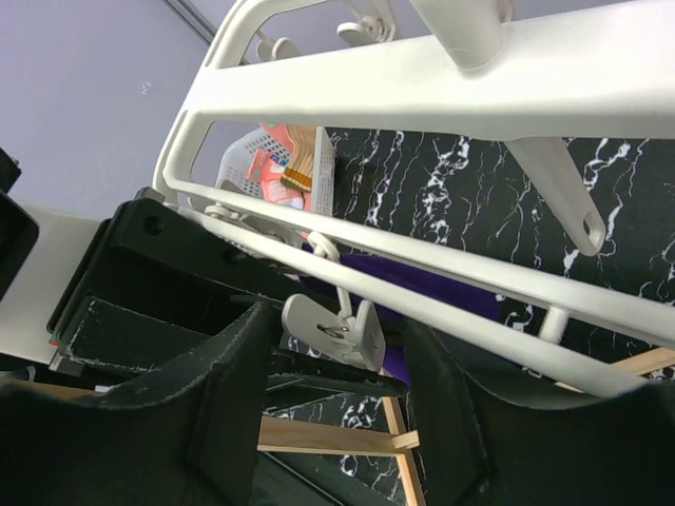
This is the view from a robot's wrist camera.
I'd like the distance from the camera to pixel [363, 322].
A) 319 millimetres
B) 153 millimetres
B)
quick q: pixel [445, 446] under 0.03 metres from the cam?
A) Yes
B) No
B)
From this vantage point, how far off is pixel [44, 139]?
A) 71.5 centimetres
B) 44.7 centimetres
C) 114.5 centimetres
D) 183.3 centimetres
A)
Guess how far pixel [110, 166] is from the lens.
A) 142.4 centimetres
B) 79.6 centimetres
B)
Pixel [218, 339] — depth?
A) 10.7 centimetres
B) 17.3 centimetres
A)
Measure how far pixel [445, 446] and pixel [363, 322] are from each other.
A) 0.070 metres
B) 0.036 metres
A)
